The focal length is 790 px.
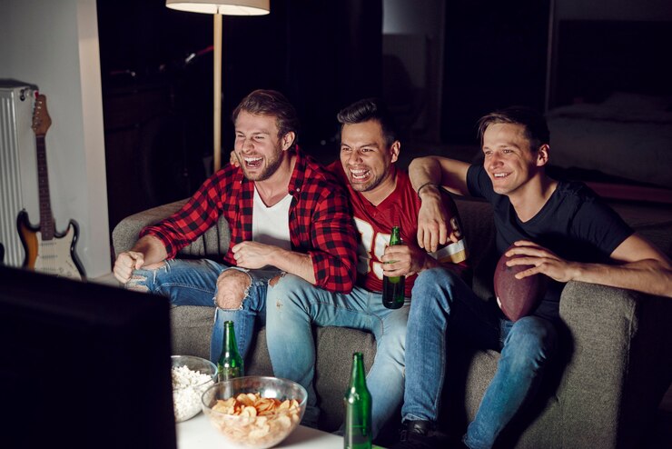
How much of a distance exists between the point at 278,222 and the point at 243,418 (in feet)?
3.19

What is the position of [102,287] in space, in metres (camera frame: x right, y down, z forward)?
(-0.15, 0.04, 0.51)

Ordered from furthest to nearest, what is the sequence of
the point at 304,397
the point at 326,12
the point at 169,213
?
1. the point at 326,12
2. the point at 169,213
3. the point at 304,397

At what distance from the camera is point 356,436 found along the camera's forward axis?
1.58m

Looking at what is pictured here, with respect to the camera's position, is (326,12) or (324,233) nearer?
(324,233)

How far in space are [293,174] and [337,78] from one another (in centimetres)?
447

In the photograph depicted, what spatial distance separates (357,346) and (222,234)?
70 centimetres

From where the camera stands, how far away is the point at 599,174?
4816mm

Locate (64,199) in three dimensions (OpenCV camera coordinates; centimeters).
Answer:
(-131, -12, 385)

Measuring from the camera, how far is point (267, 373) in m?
2.42

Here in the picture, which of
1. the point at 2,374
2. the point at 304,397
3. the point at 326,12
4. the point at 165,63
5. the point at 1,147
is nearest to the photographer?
the point at 2,374

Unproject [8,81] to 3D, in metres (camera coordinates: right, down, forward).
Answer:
(-1.58, -0.69, 3.82)

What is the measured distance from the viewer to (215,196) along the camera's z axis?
8.45 ft

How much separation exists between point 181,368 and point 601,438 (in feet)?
3.47

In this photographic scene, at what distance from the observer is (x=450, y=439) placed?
1.98m

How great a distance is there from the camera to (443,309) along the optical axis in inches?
80.0

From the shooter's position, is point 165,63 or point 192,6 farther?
point 165,63

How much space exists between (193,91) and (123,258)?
3.36 metres

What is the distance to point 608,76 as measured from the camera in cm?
689

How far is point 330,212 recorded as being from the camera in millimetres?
2348

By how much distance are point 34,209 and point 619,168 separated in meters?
3.28

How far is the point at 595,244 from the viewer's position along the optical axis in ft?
6.91
